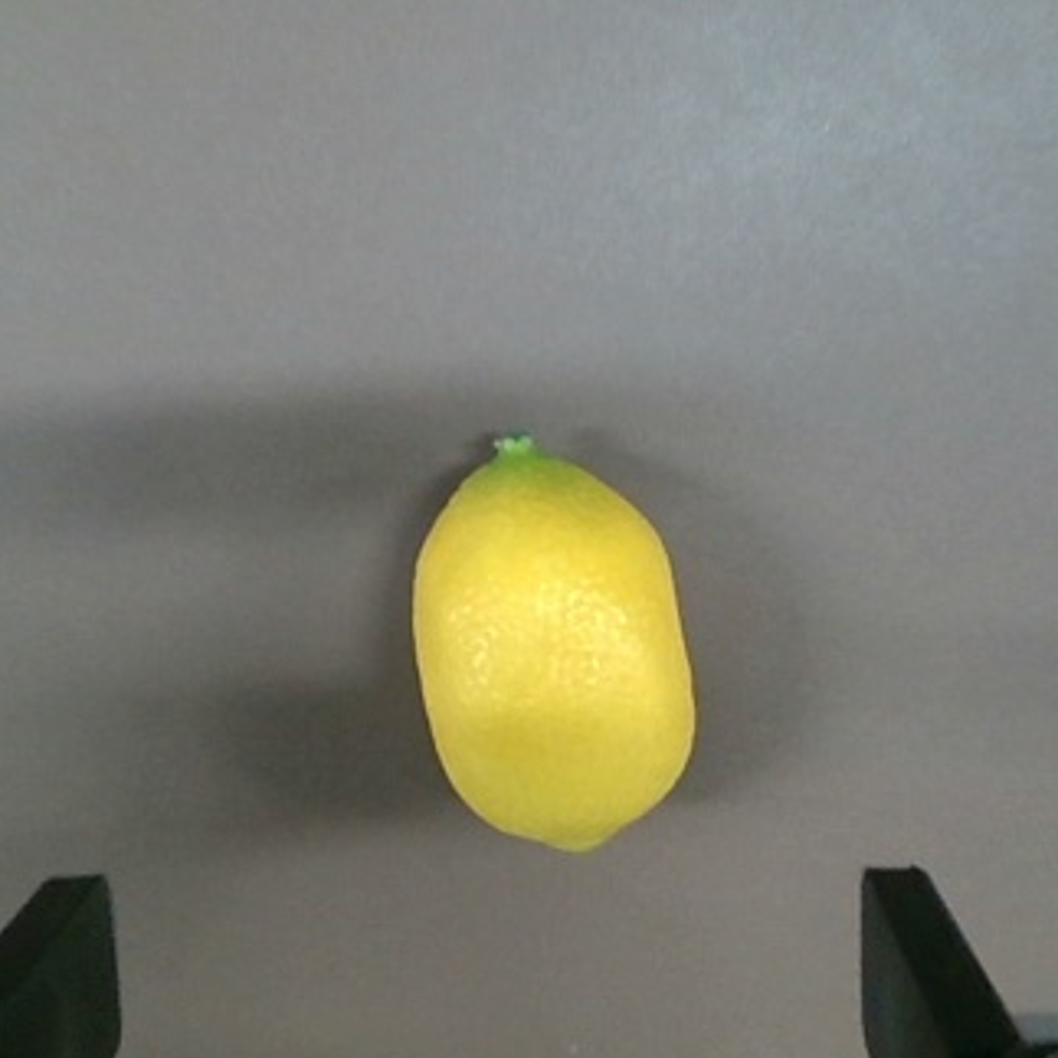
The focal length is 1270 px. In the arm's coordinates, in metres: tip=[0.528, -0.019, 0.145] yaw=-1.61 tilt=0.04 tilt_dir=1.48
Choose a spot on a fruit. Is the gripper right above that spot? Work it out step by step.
Fruit: at (558, 650)
Where the gripper would land: (536, 675)
Error right in the picture ≈ 0.004 m
Error up in the picture ≈ 0.005 m
Picture right, in the arm's axes = (cos(yaw), sin(yaw)) = (cos(-1.61), sin(-1.61)) = (-0.039, -0.999)
Picture up, in the arm's axes = (-sin(yaw), cos(yaw)) = (0.999, -0.039)
Move = error right × picture right + error up × picture up = 0.004 × (-0.039, -0.999) + 0.005 × (0.999, -0.039) = (0.005, -0.004) m
Goal = tip + move = (0.528, -0.019) + (0.005, -0.004) = (0.533, -0.023) m
Distance to move = √(0.005² + (-0.004)²) = 0.006 m
Lined up (within 0.02 m)? 0.006 < 0.02, so yes
